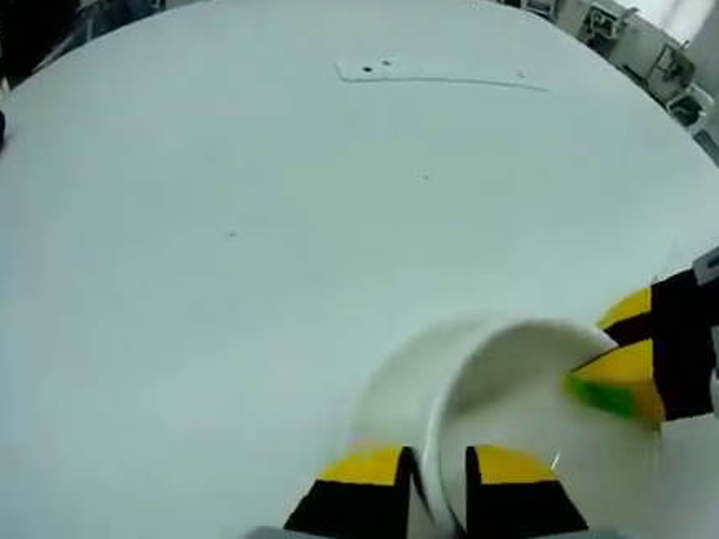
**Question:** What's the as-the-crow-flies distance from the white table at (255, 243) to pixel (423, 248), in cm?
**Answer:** 11

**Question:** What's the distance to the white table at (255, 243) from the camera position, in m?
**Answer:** 0.22

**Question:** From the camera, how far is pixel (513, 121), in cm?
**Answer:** 34

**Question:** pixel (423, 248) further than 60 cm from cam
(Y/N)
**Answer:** N.

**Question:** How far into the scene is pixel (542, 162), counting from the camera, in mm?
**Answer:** 305

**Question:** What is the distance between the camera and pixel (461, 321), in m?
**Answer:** 0.20

